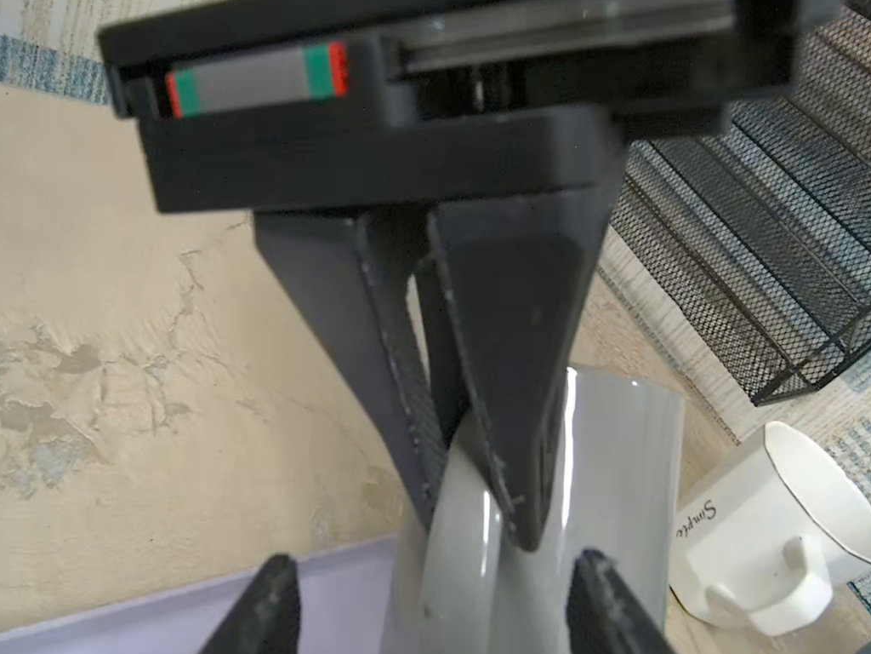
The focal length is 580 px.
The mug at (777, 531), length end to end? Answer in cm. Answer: 12.9
